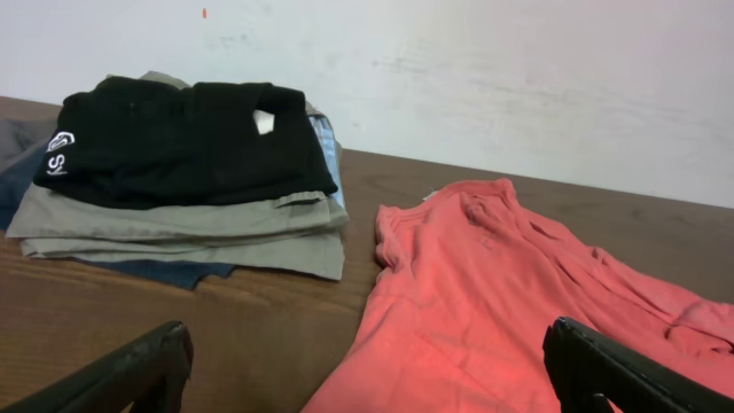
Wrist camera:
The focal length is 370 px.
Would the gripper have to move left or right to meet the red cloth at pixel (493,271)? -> Confirmed: right.
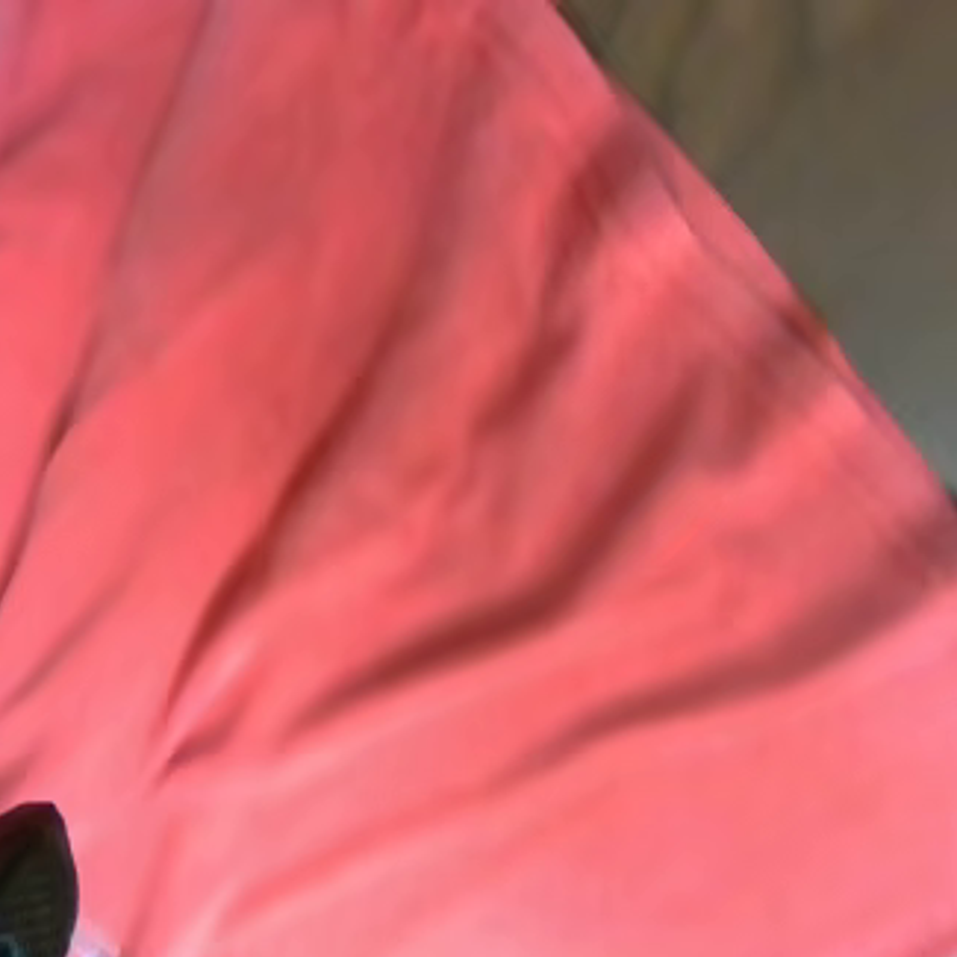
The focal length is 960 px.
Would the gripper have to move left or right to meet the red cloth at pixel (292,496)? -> Confirmed: left.
